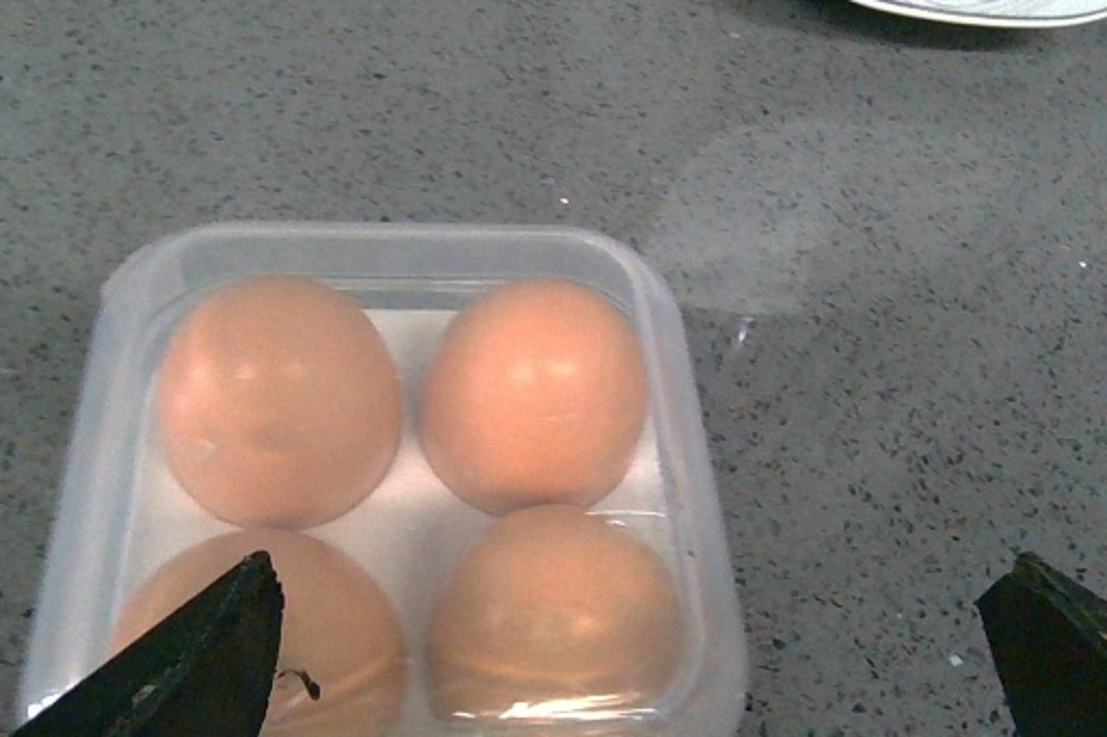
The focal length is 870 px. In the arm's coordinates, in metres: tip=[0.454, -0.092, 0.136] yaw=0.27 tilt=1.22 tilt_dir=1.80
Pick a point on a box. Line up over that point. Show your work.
Box: at (126, 515)
Where the gripper would land: (597, 659)
Gap right in the image ≈ -0.069 m
Gap up in the image ≈ 0.020 m
Image right, in the arm's axes = (cos(yaw), sin(yaw)) = (cos(0.27), sin(0.27)) = (0.964, 0.267)
Image up, in the arm's axes = (-sin(yaw), cos(yaw)) = (-0.267, 0.964)
Move = gap right * image right + gap up * image up = -0.069 * (0.964, 0.267) + 0.020 * (-0.267, 0.964) = (-0.072, 0.001) m
New position = tip + move = (0.454, -0.092) + (-0.072, 0.001) = (0.382, -0.091) m
Distance to move = sqrt((-0.072)^2 + 0.001^2) = 0.072 m
Already lined up (within 0.02 m)? 0.072 >= 0.02, so no
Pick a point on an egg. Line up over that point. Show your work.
Egg: at (279, 385)
Where the gripper would land: (597, 659)
Gap right in the image ≈ -0.048 m
Gap up in the image ≈ 0.036 m
Image right, in the arm's axes = (cos(yaw), sin(yaw)) = (cos(0.27), sin(0.27)) = (0.964, 0.267)
Image up, in the arm's axes = (-sin(yaw), cos(yaw)) = (-0.267, 0.964)
Move = gap right * image right + gap up * image up = -0.048 * (0.964, 0.267) + 0.036 * (-0.267, 0.964) = (-0.056, 0.022) m
New position = tip + move = (0.454, -0.092) + (-0.056, 0.022) = (0.398, -0.070) m
Distance to move = sqrt((-0.056)^2 + 0.022^2) = 0.060 m
Already lined up (within 0.02 m)? 0.060 >= 0.02, so no
